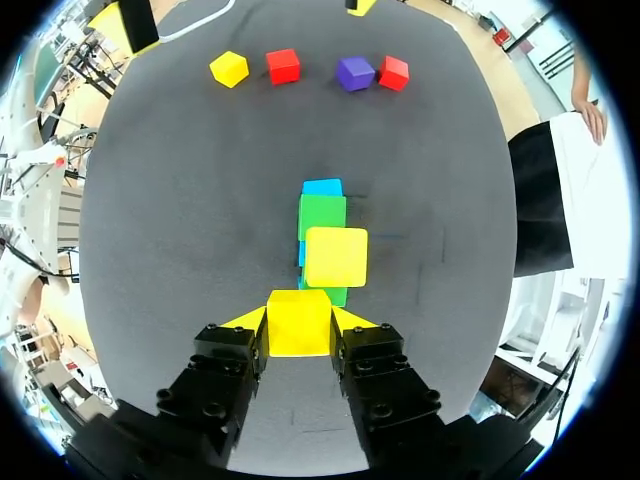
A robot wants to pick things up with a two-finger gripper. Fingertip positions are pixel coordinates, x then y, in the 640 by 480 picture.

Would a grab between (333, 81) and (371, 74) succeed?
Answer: Yes

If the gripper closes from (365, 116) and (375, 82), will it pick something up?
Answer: No

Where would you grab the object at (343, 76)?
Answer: [[337, 62], [362, 97]]

